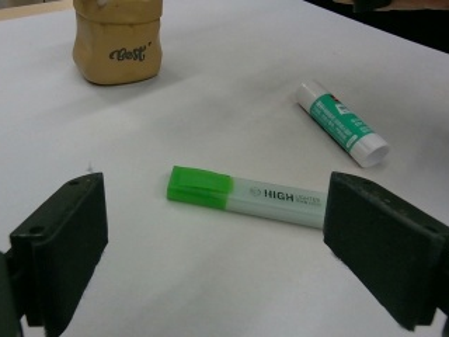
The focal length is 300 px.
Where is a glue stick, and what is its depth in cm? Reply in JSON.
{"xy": [343, 122], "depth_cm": 25.0}
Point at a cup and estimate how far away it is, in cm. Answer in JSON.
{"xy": [118, 40], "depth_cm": 25.7}
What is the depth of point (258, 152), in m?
0.246
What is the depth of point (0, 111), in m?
0.246
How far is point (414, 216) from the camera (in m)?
0.070
